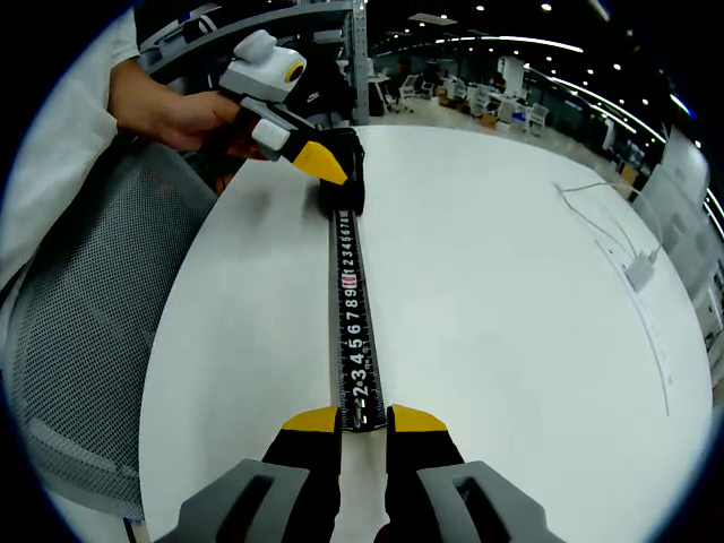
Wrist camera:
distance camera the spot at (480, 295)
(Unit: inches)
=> 7.2
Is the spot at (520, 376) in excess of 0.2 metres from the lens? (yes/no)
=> No
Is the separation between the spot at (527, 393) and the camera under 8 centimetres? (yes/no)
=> No
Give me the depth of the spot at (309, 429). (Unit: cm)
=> 7.9
